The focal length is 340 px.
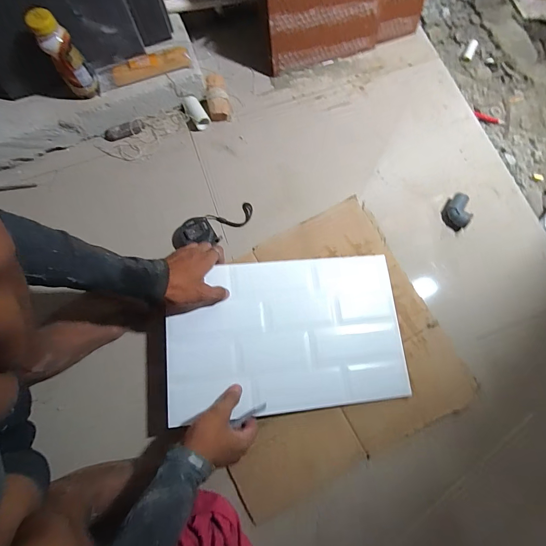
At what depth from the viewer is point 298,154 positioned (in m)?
0.73

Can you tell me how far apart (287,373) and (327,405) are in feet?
0.27

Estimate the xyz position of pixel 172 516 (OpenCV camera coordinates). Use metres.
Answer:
(-0.118, 0.287, 0.402)

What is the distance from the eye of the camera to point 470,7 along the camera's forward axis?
873 mm

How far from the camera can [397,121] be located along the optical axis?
726mm

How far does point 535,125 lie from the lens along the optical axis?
0.78m

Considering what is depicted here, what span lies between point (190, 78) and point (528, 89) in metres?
0.80

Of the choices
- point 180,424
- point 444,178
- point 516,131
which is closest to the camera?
point 180,424

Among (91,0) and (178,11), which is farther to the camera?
(178,11)

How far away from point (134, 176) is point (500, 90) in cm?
90.4

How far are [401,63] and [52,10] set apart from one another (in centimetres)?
70.1

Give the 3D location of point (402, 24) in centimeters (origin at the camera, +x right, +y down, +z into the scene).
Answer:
(29.9, -57.2, 76.2)

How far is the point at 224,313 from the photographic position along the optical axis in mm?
579

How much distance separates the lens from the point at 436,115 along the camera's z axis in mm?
733

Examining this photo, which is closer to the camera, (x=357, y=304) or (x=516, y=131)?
(x=357, y=304)

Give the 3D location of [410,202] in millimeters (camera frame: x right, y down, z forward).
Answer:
(280, -143, 677)

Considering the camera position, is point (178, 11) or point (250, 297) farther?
point (178, 11)

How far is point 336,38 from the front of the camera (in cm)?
74.5

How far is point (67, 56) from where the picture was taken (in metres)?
0.58

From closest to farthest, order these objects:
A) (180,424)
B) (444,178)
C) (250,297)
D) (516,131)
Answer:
1. (180,424)
2. (250,297)
3. (444,178)
4. (516,131)

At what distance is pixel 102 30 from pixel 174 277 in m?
0.49

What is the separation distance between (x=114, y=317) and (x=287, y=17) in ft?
2.22

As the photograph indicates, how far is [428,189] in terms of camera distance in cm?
67.9
